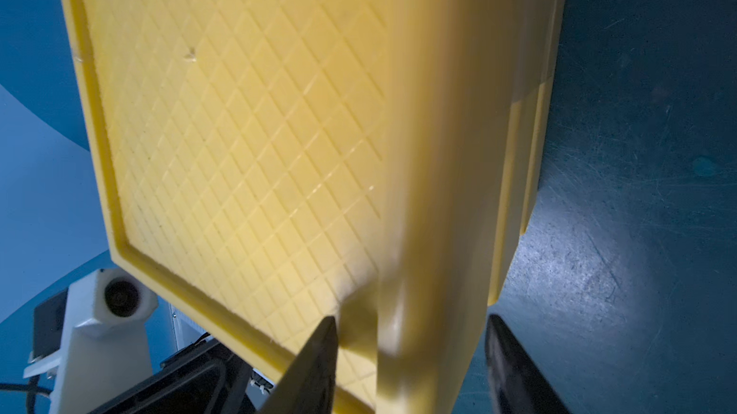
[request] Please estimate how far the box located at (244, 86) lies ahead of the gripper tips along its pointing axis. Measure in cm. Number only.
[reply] 2.8
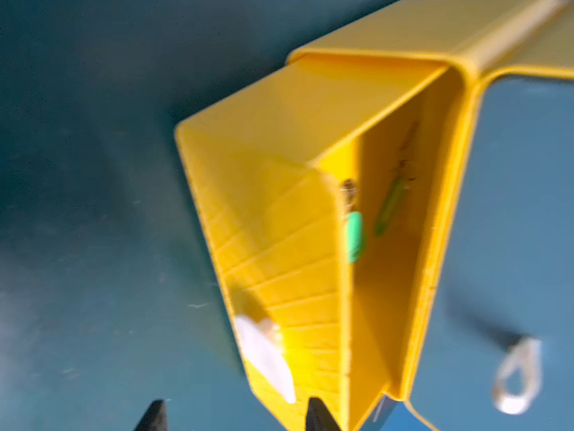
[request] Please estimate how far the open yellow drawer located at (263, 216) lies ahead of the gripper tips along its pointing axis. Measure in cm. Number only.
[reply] 2.9
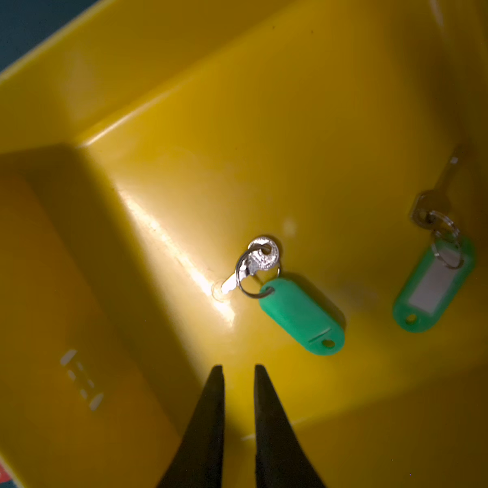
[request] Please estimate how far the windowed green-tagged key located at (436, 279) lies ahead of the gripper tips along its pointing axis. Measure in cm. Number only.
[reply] 4.2
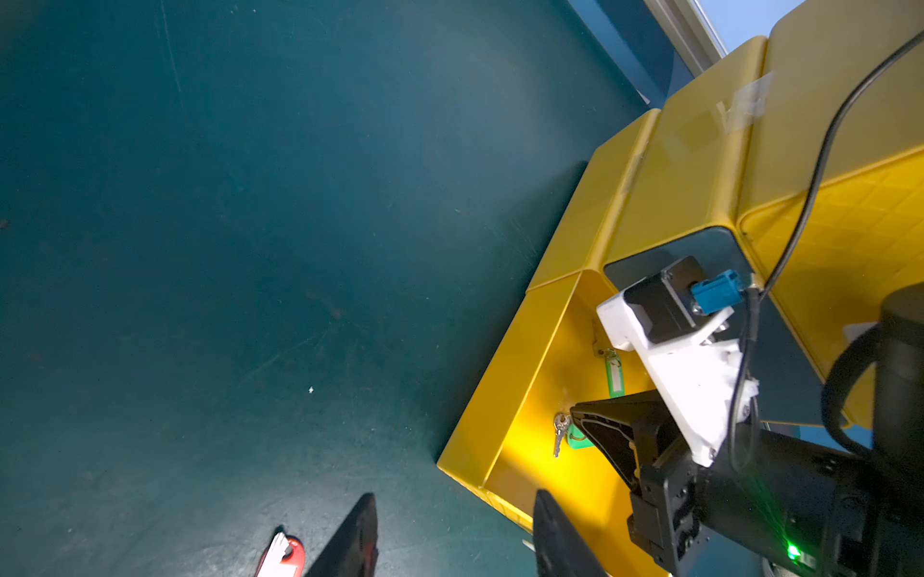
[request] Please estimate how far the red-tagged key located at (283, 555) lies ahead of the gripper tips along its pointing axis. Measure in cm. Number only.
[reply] 3.2
